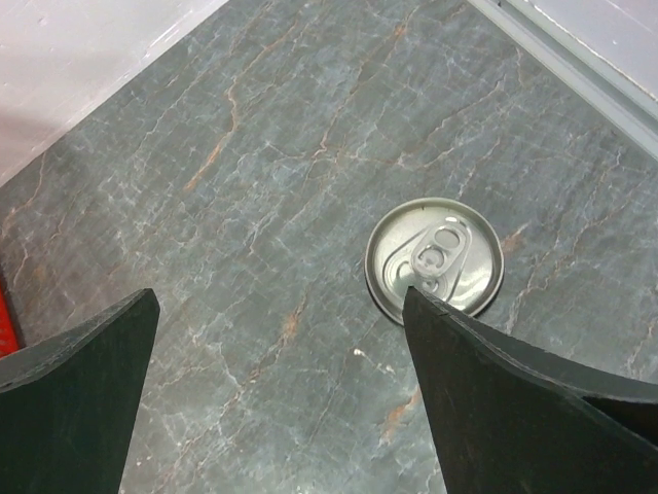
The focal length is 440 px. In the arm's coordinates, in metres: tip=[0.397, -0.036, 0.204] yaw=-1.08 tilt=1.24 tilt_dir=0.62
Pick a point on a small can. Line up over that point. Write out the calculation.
Small can: pixel (433, 251)
Where the gripper would land: (378, 353)
Gap right in the picture ≈ 0.049 m
Gap up in the picture ≈ 0.025 m
Picture right, in the arm's axes = (cos(yaw), sin(yaw)) = (cos(-1.08), sin(-1.08)) = (0.471, -0.882)
Picture up, in the arm's axes = (-sin(yaw), cos(yaw)) = (0.882, 0.471)
Move = gap right * picture right + gap up * picture up = 0.049 * (0.471, -0.882) + 0.025 * (0.882, 0.471) = (0.045, -0.031) m
Goal = tip + move = (0.397, -0.036) + (0.045, -0.031) = (0.442, -0.067) m
Distance to move = sqrt(0.045^2 + (-0.031)^2) = 0.055 m
Already lined up (within 0.02 m)? 0.055 >= 0.02, so no
